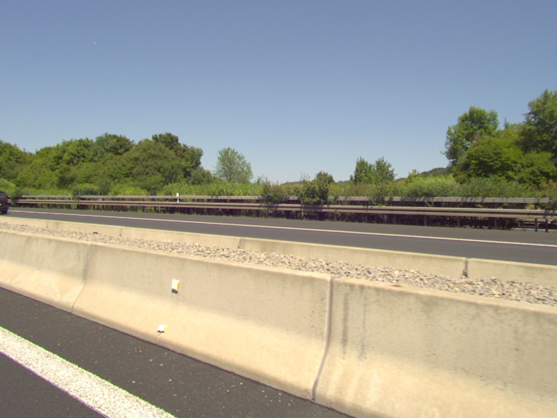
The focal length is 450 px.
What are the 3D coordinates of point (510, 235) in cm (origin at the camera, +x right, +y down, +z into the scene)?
(738, 80, 1469)

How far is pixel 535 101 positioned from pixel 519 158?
5.42 meters

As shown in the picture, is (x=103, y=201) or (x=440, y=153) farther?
(x=440, y=153)

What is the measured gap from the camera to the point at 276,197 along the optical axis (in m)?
23.4

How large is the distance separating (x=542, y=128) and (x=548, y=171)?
4360mm

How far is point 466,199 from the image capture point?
17.9 metres

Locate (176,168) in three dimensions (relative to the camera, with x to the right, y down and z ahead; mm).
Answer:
(-16645, -6365, 72534)

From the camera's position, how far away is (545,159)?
37293 millimetres

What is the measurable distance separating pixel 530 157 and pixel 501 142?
2709mm

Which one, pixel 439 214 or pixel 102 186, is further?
pixel 102 186

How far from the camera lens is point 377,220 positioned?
22.2 meters

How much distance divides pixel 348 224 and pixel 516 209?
625 centimetres

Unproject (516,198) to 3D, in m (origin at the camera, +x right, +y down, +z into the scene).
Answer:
(8.63, -0.40, 16.69)

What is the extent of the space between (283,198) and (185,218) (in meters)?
5.62

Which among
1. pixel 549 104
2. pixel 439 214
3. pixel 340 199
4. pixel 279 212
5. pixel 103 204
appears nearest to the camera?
pixel 439 214

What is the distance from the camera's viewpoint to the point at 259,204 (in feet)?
83.1

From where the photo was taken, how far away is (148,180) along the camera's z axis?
239 feet

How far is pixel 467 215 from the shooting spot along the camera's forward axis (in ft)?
57.4

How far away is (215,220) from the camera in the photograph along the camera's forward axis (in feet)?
74.6

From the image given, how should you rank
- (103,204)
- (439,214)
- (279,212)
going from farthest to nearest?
(103,204) > (279,212) > (439,214)

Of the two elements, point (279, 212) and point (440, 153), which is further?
point (440, 153)

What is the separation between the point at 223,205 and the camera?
2567 centimetres

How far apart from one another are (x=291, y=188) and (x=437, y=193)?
8100mm
